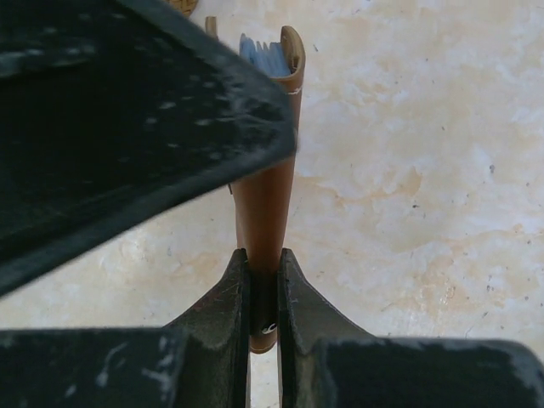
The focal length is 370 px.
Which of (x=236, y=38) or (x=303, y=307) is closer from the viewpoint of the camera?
(x=303, y=307)

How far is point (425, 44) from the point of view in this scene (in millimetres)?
275

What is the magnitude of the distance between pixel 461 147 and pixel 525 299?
0.369ft

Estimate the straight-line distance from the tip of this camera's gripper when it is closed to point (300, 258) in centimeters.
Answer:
11.9

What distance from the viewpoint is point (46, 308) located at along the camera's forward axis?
285mm

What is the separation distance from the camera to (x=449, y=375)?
3.1 cm

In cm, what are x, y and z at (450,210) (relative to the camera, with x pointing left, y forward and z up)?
(-12.6, 25.6, -0.4)

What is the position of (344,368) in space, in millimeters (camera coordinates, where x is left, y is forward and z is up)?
(-6, 31, -14)

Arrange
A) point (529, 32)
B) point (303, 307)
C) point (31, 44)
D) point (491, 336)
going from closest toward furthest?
point (31, 44) < point (303, 307) < point (491, 336) < point (529, 32)

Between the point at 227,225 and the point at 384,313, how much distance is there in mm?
128

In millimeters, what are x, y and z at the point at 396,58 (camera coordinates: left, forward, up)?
(-94, 276, 110)

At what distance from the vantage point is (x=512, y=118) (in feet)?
0.851

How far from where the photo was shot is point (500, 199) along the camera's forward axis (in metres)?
0.253

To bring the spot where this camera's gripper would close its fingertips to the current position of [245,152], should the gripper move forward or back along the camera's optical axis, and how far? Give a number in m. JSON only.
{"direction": "back", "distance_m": 0.088}

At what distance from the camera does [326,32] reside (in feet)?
0.937

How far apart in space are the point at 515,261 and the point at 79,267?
318mm

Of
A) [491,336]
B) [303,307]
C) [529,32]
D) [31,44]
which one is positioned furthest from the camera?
[529,32]

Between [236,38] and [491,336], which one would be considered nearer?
[491,336]

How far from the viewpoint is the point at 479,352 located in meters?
0.032

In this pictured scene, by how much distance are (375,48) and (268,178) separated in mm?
225

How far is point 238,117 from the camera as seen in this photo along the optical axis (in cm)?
6.0

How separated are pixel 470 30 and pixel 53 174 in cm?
31.3

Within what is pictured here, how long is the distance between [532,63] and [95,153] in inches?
12.47

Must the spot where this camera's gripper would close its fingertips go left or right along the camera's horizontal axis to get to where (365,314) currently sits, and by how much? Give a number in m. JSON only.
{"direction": "right", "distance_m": 0.067}

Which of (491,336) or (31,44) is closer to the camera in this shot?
(31,44)

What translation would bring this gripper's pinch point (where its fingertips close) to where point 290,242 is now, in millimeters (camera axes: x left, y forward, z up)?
(-15, 118, -7)

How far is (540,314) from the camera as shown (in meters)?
0.240
